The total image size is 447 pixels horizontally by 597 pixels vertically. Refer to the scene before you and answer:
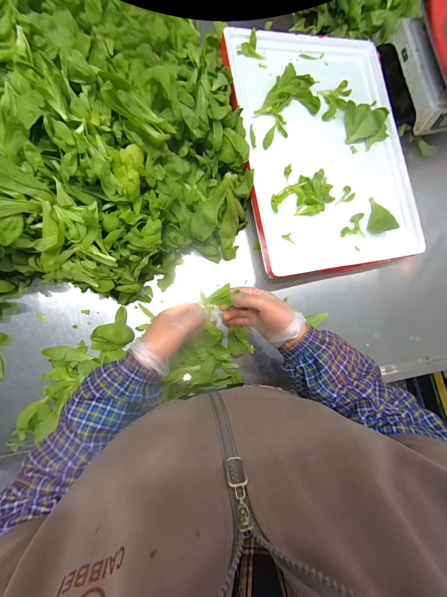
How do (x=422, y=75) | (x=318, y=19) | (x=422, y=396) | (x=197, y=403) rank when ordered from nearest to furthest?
(x=197, y=403) < (x=422, y=75) < (x=318, y=19) < (x=422, y=396)

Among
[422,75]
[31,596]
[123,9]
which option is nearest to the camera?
[31,596]

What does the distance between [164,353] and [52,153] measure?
0.331 meters

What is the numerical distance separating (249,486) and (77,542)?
137mm

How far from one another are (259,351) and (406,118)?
2.253 ft

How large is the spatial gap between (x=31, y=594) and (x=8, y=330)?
1.388 feet

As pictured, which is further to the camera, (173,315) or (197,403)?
(173,315)

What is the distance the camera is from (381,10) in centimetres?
55.2

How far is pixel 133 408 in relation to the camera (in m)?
0.303

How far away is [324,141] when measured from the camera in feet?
1.713

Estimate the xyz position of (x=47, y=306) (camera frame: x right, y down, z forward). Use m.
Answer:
(-0.339, 0.015, 0.441)

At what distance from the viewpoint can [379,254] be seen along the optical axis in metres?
0.502

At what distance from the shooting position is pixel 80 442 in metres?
0.280

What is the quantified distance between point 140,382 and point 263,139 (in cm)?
51.4

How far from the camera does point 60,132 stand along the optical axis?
0.978 feet

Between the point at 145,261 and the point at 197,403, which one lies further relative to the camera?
the point at 145,261

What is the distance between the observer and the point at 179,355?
1.441 ft

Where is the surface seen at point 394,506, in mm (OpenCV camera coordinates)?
(120, 145, 160)

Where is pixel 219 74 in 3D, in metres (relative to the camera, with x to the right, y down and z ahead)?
(-0.007, -0.409, 0.418)

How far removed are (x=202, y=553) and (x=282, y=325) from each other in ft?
0.799

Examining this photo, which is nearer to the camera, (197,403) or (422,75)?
(197,403)

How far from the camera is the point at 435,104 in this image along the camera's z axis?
1.653 ft

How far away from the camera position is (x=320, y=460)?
0.193 m
